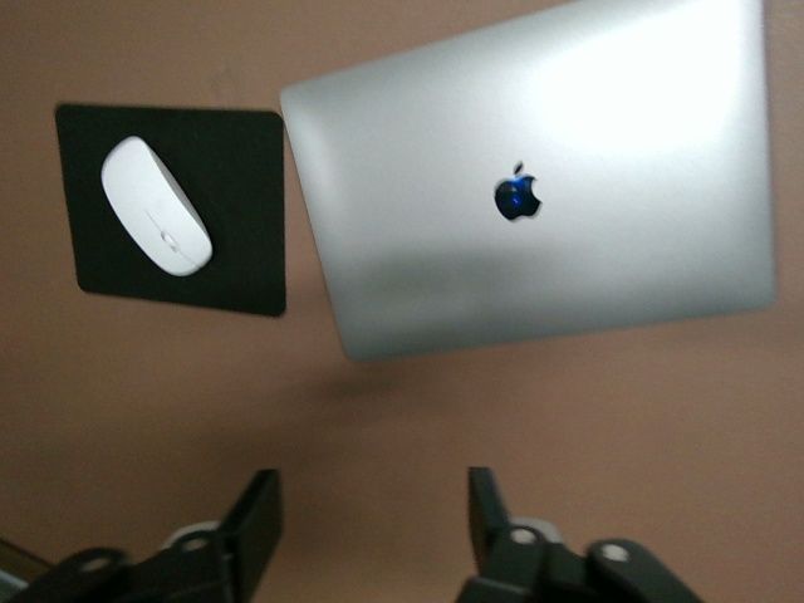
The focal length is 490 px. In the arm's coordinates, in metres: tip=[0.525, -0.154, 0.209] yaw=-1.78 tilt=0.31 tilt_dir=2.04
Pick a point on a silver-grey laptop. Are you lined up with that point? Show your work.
Silver-grey laptop: at (540, 189)
Where the gripper would land: (459, 313)
Offset right in the image: about 0.053 m
Offset up in the image: about 0.090 m
Image right, in the arm's axes = (cos(yaw), sin(yaw)) = (cos(-1.78), sin(-1.78)) = (-0.208, -0.978)
Image up, in the arm's axes = (-sin(yaw), cos(yaw)) = (0.978, -0.208)
Move = offset right * image right + offset up * image up = 0.053 * (-0.208, -0.978) + 0.090 * (0.978, -0.208) = (0.077, -0.071) m
New position = tip + move = (0.525, -0.154) + (0.077, -0.071) = (0.602, -0.225) m
Length of the move = sqrt(0.077^2 + (-0.071)^2) = 0.105 m
Lined up (within 0.02 m)? 0.105 >= 0.02, so no
